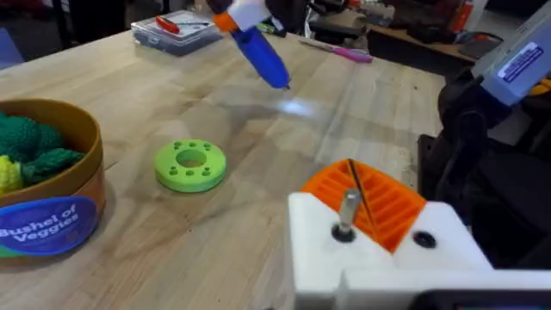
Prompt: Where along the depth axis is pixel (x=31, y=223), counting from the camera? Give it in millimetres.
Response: roughly 240 mm

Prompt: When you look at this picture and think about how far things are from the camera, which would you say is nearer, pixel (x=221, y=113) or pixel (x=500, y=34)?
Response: pixel (x=221, y=113)

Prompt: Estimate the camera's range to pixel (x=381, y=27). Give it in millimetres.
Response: roughly 1842 mm

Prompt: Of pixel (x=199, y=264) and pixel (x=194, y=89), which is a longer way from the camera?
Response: pixel (x=194, y=89)

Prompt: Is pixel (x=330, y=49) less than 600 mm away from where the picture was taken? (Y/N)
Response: N

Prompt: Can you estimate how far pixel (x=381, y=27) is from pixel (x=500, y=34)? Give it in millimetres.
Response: roughly 743 mm

